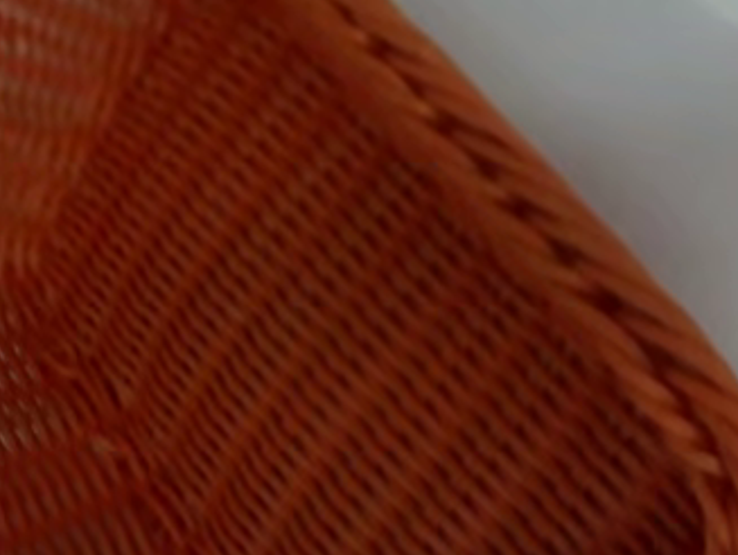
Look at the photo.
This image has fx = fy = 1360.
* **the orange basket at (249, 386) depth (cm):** 46.5
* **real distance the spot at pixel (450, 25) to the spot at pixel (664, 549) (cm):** 17.5
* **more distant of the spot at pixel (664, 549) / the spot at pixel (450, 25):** spot at pixel (450, 25)
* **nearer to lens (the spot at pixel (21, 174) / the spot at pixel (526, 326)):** spot at pixel (526, 326)
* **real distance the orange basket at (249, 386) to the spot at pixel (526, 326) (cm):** 11.0
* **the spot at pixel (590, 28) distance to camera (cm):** 41.2
